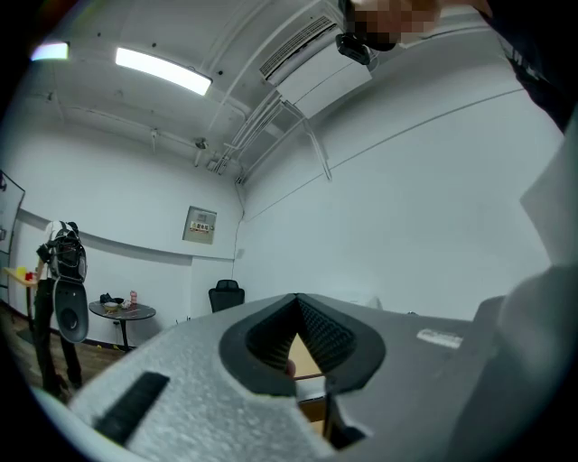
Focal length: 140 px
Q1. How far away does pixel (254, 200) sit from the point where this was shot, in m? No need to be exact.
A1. 2.19 meters

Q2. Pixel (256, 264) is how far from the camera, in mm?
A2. 1773 millimeters

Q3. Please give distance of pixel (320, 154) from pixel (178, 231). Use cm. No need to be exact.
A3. 209 centimeters

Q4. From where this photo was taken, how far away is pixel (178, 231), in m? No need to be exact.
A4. 1.61 meters

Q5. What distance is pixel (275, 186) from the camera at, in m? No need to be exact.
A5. 1.81 meters

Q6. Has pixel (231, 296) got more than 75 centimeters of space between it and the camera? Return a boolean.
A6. true

